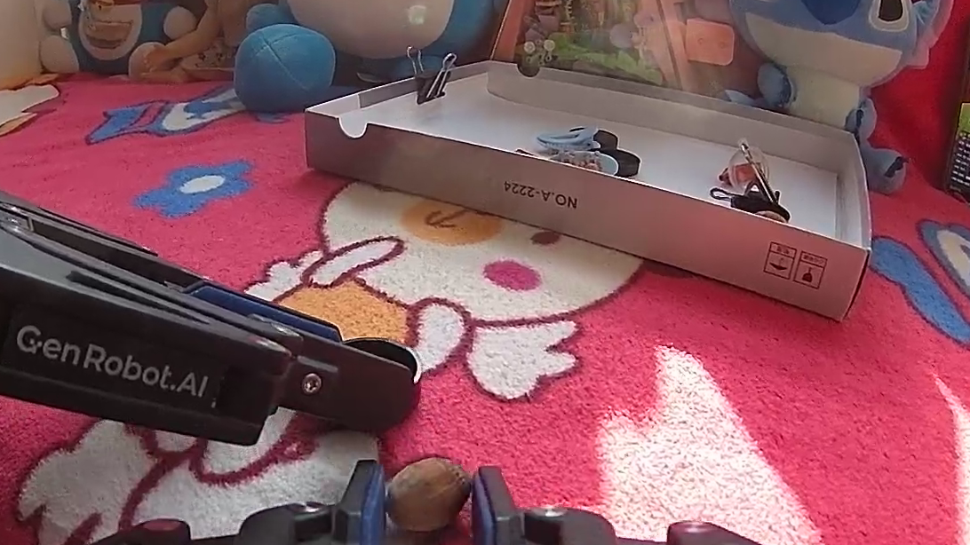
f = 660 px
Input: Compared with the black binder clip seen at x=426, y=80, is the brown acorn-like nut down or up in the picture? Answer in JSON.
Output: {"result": "down"}
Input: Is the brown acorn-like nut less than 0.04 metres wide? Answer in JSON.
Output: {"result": true}
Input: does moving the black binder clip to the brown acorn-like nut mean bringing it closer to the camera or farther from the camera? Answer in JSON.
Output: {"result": "closer"}
